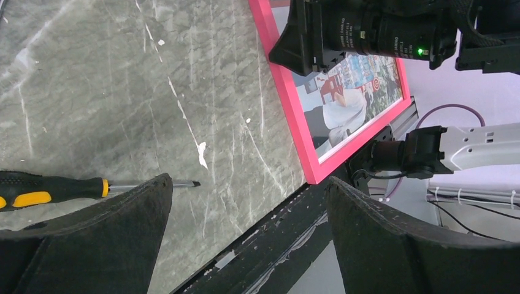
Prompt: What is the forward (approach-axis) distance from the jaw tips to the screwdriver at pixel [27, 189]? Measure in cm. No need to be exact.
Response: About 2 cm, forward only.

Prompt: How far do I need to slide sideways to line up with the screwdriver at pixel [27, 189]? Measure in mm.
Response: I'd say 168 mm left.

